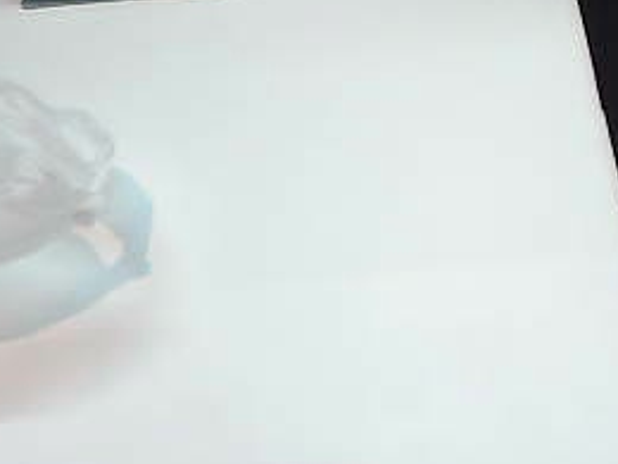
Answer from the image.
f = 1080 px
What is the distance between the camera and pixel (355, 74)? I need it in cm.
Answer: 56.6 cm
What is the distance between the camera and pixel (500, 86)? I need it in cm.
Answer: 53.6 cm
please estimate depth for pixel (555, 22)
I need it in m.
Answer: 0.565 m
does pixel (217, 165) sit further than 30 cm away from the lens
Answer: Yes
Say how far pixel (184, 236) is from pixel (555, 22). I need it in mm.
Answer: 227 mm
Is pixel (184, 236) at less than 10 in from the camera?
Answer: No
